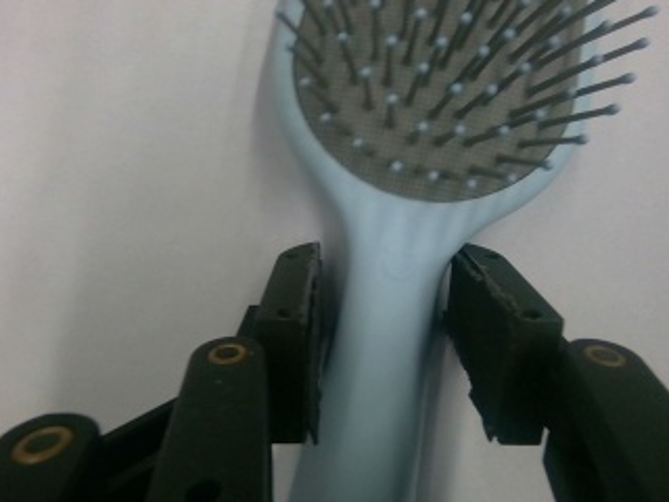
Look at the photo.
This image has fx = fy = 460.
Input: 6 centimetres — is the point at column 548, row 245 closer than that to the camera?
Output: no
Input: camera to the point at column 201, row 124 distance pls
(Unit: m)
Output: Along the camera's viewing axis, the point at column 201, row 124 is 0.119 metres out.
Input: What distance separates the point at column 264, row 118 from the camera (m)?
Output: Looking through the camera, the point at column 264, row 118 is about 0.119 metres away.
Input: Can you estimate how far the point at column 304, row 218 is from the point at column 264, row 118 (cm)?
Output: The distance from the point at column 264, row 118 to the point at column 304, row 218 is 2.9 centimetres.
